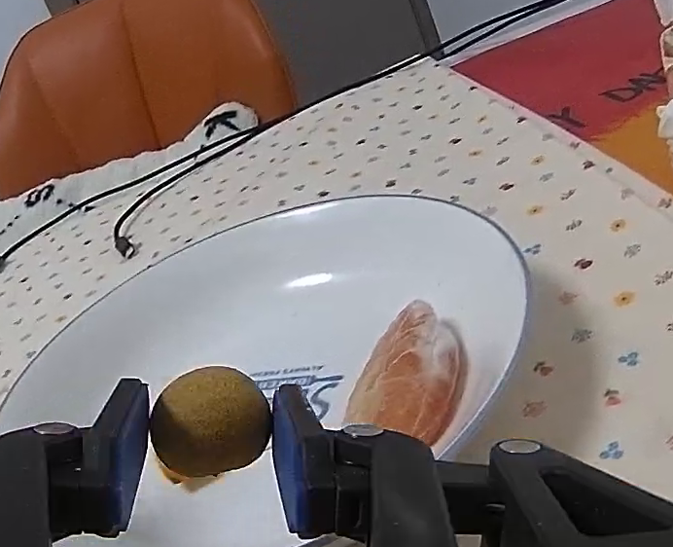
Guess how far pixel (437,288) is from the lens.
0.276 metres
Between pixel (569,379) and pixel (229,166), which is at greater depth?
Pixel (229,166)
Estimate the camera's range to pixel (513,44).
0.566 metres
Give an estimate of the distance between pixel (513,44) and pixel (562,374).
0.399 metres
